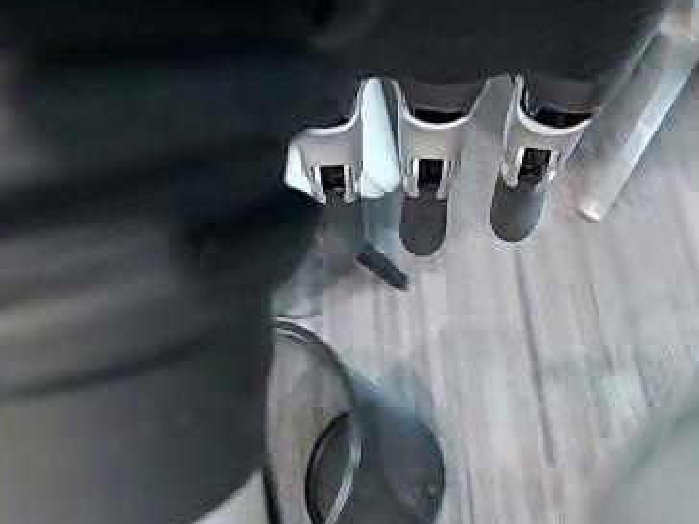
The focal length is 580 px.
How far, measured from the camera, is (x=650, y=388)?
575 millimetres

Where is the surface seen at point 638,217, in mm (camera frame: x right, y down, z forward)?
(339, -52, 656)

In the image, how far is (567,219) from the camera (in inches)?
27.09

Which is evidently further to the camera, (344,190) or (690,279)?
(690,279)

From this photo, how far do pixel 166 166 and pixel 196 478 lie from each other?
1.25 inches

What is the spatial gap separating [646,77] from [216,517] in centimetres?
80.6

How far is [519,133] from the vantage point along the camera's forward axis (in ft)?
0.457

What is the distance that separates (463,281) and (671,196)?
26.3 cm

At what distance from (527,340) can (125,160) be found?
0.656 metres

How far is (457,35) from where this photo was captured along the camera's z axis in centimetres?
6.5

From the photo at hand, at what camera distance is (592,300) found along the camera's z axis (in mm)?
641

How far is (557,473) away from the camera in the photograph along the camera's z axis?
584 millimetres

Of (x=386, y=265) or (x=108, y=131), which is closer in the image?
(x=108, y=131)

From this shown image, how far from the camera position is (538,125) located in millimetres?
133

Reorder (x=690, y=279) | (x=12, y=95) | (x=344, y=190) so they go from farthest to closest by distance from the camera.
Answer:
(x=690, y=279) > (x=344, y=190) > (x=12, y=95)

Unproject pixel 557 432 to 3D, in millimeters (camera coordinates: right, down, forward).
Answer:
(223, 184, 602)

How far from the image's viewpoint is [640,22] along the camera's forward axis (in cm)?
7.0

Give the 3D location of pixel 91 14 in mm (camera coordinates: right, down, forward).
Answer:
(-19, -18, 45)

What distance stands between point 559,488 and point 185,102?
2.055 ft

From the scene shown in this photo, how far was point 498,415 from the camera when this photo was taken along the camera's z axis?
642mm

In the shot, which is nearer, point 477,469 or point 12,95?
point 12,95

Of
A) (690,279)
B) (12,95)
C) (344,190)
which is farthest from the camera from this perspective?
(690,279)

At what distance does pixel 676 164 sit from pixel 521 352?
0.963 ft
